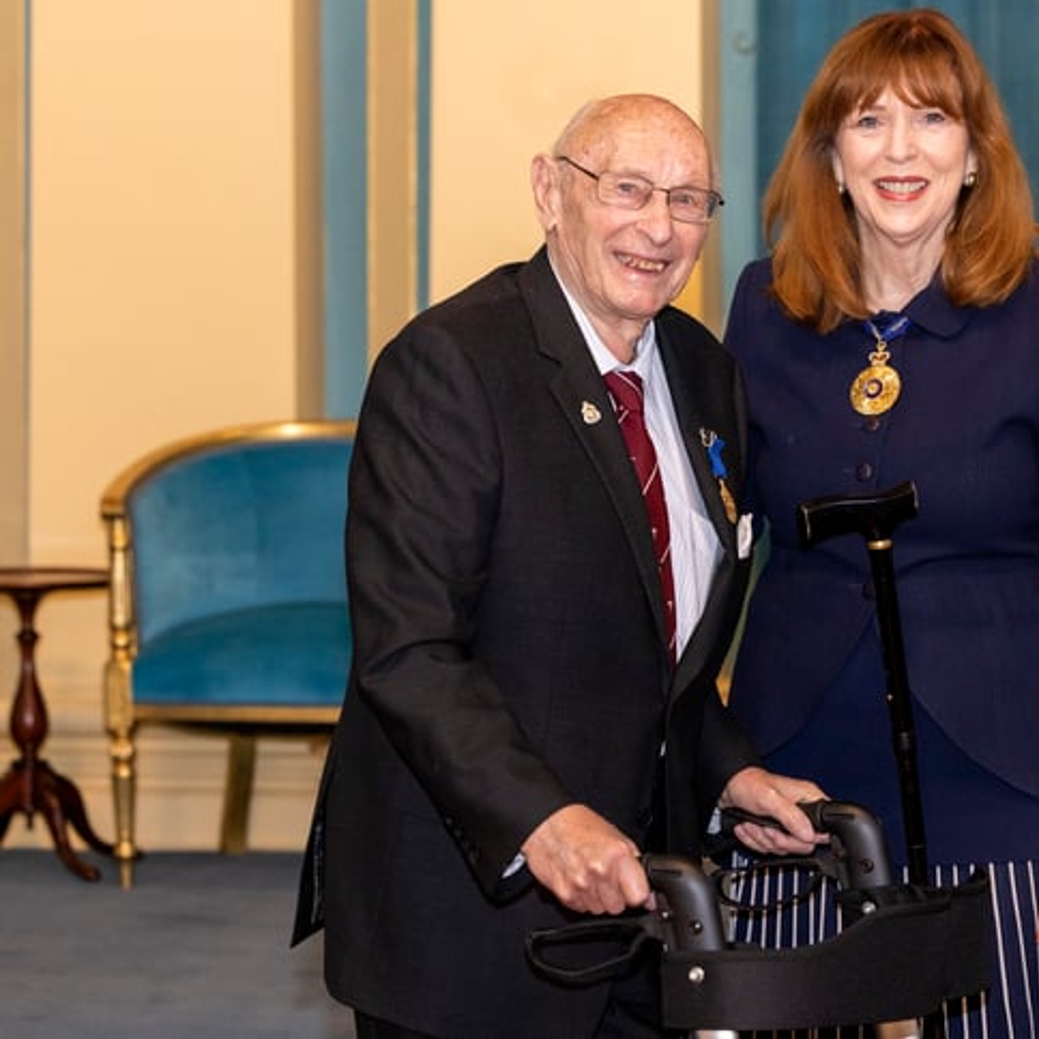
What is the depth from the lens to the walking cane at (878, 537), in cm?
239.3
